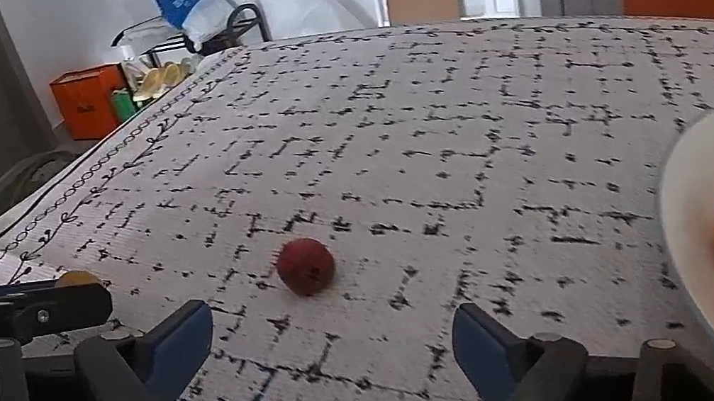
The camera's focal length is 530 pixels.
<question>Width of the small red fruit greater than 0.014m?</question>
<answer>yep</answer>
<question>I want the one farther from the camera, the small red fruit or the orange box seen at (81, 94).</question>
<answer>orange box</answer>
